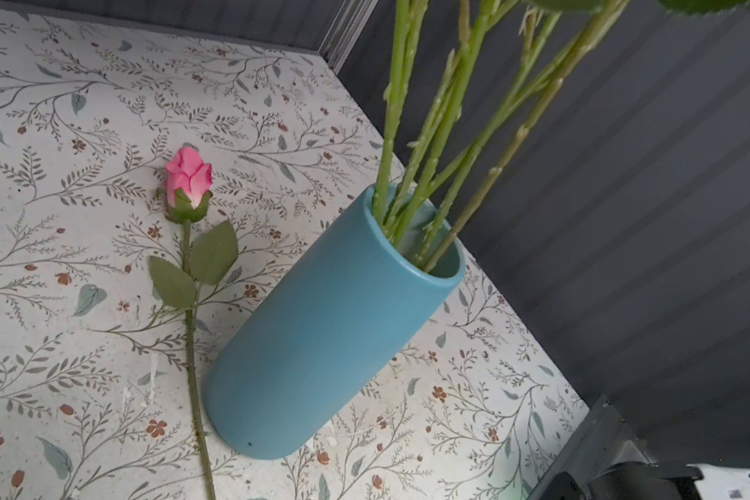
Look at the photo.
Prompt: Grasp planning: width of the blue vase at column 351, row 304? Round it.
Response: 3 in

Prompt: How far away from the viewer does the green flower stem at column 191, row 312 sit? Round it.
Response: 16 in

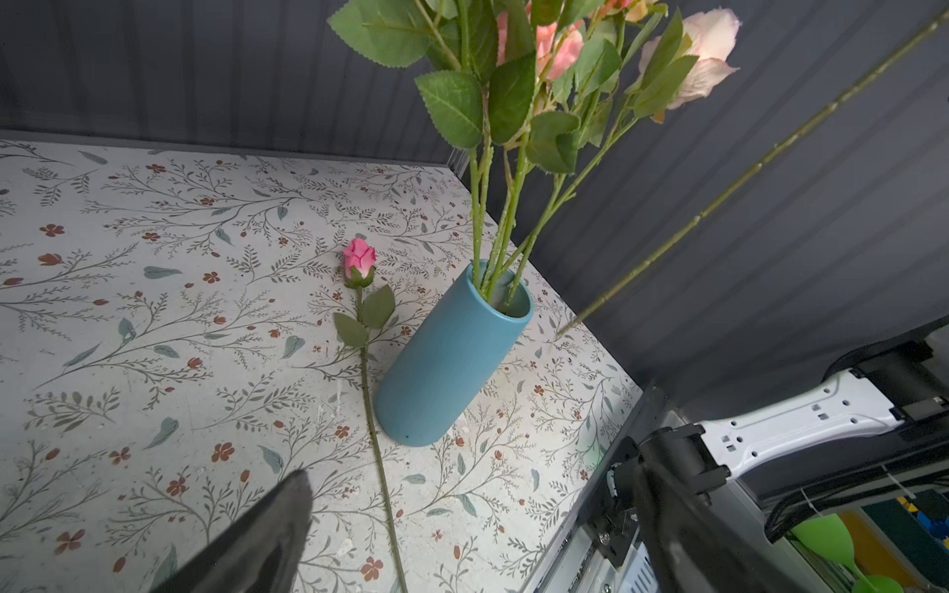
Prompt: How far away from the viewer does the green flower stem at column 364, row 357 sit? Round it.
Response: 17 in

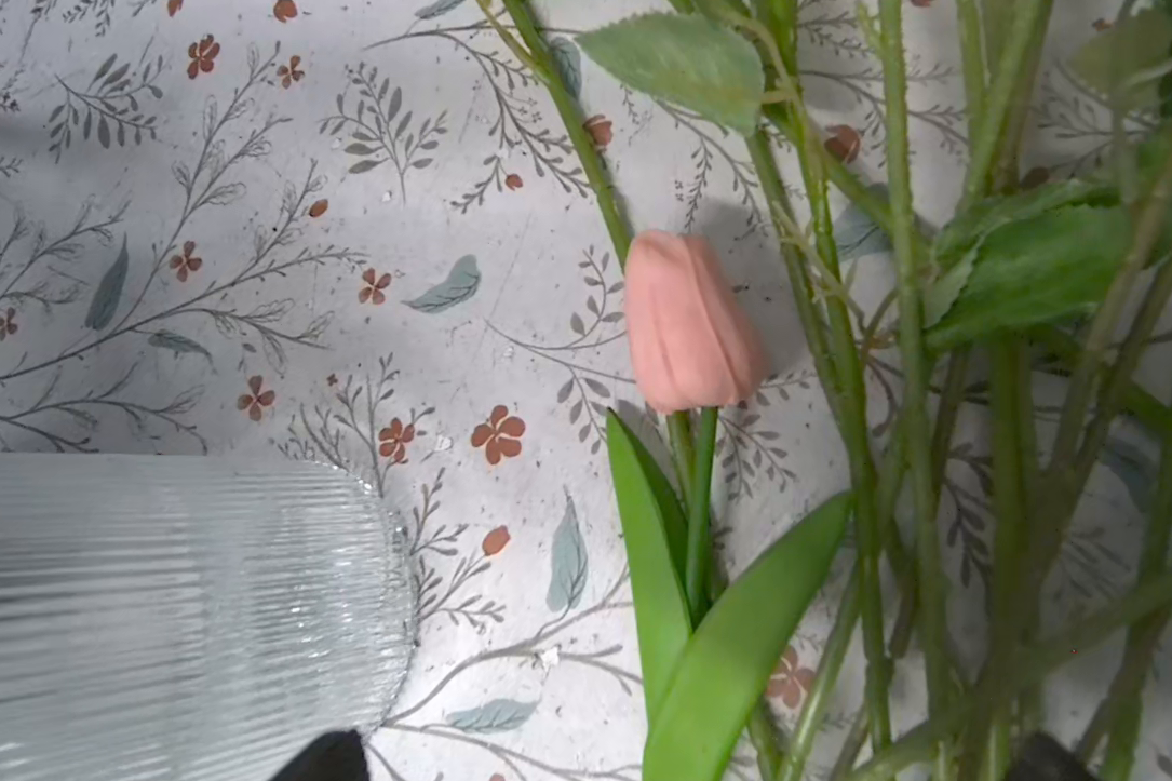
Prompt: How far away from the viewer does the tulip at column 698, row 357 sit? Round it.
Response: 7 in

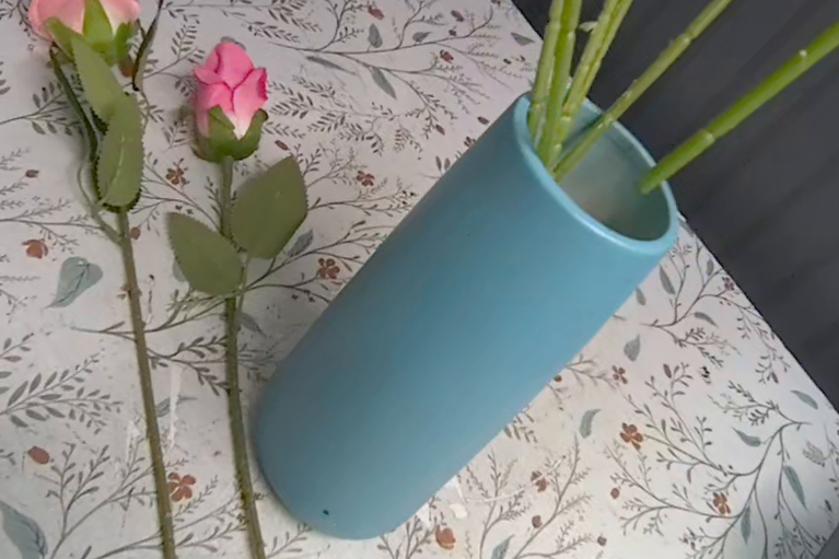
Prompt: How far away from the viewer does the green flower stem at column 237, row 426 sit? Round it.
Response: 15 in

